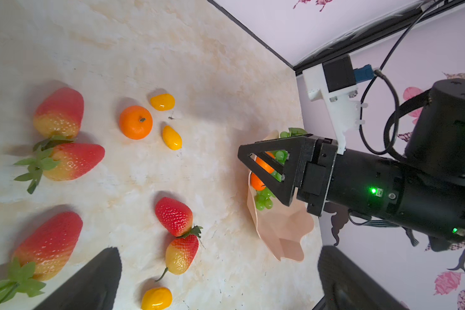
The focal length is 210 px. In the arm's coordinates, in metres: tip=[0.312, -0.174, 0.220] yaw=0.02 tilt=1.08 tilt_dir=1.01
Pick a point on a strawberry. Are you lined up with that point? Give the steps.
Strawberry: at (41, 255)
Spot straight below the gripper: (83, 240)
Gap right in the picture ≈ -0.038 m
Gap up in the picture ≈ -0.007 m
Picture right, in the arm's axes = (cos(yaw), sin(yaw)) = (cos(0.02), sin(0.02)) = (1.000, 0.020)
Picture up, in the arm's axes = (-sin(yaw), cos(yaw)) = (-0.020, 1.000)
Move = gap right × picture right + gap up × picture up = -0.038 × (1.000, 0.020) + (-0.007) × (-0.020, 1.000) = (-0.038, -0.008) m
New position = tip + move = (0.312, -0.174) + (-0.038, -0.008) = (0.274, -0.182) m
Distance to move = √((-0.038)² + (-0.008)²) = 0.039 m
Lined up (within 0.02 m)? 0.039 ≥ 0.02, so no
